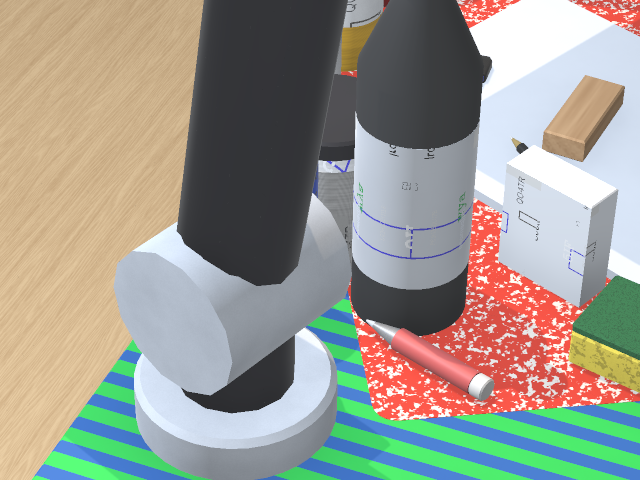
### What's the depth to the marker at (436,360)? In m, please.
The distance from the camera to the marker at (436,360) is 1.19 m.

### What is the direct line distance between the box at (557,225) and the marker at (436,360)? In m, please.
As the crow flies, the box at (557,225) to the marker at (436,360) is 0.12 m.

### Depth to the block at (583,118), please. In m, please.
The distance between the lens and the block at (583,118) is 1.37 m.

